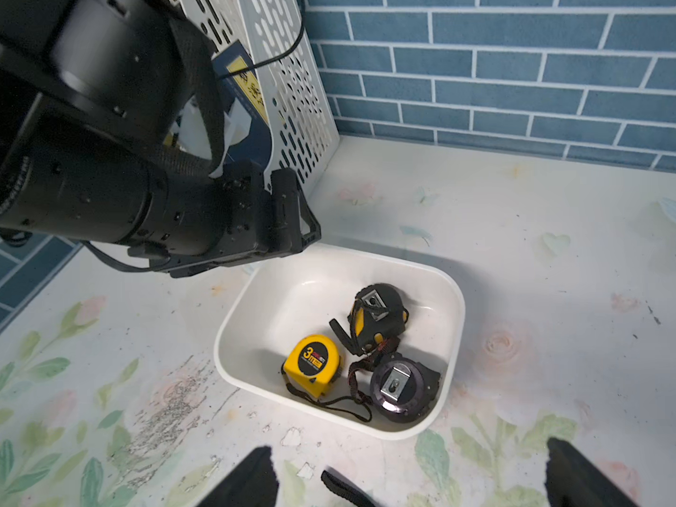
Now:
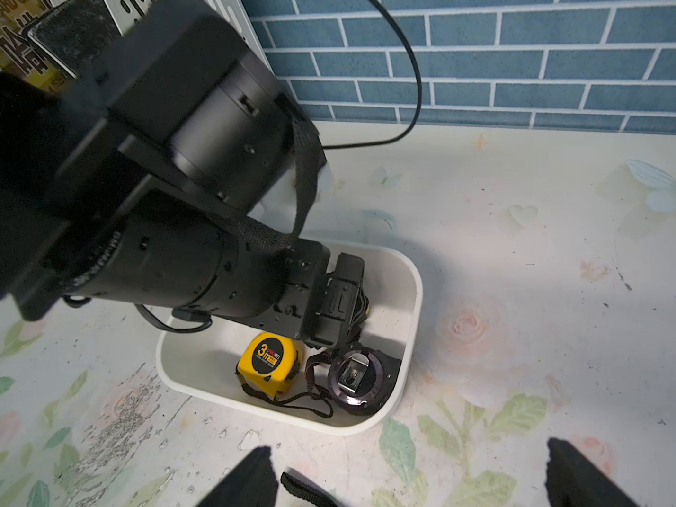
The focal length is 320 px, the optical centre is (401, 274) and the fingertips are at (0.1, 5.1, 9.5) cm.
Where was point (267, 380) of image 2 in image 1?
[312, 381]
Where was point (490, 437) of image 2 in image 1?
[521, 453]
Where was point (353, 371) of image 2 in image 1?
[395, 380]
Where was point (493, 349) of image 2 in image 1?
[525, 369]
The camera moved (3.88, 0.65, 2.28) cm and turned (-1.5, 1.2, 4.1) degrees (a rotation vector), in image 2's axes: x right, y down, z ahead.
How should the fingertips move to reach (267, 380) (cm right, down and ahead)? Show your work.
Match in image 1: (312, 381)
Lens distortion: small
Corrected for the turn = (312, 381) rotated by (1.5, -1.2, -4.1) degrees = (313, 379)
Disparity in x = 313 - 267 = 46 px
Pixels from centre = 313 - 401 = -88 px
Depth = (focal length × move right - pixels from centre × move ahead) / disparity = (320 × 3.88 - (-88) × 2.28) / 46 = (1241.6 - (-200.64)) / 46 = 1442.24 / 46 = 31.4 cm
Right of the camera ≈ -13.2 cm
Down from the camera ≈ 9.7 cm
From the fingertips = (right, down, depth) - fingertips = (-13.2, 9.7, 31.4) - (0.1, 5.1, 9.5) = (-13.3, 4.6, 21.9) cm
Between the fingers? no
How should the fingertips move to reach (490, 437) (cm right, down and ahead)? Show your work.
Match in image 1: (521, 453)
Lens distortion: small
Corrected for the turn = (521, 453) rotated by (1.5, -1.2, -4.1) degrees = (524, 432)
Disparity in x = 524 - 490 = 34 px
Pixels from centre = 524 - 401 = 123 px
Depth = (focal length × move right - pixels from centre × move ahead) / disparity = (320 × 3.88 - 123 × 2.28) / 34 = (1241.6 - 280.44) / 34 = 961.16 / 34 = 28.3 cm
Right of the camera ≈ 7.8 cm
Down from the camera ≈ 13.4 cm
From the fingertips = (right, down, depth) - fingertips = (7.8, 13.4, 28.3) - (0.1, 5.1, 9.5) = (7.7, 8.3, 18.8) cm
Between the fingers? no
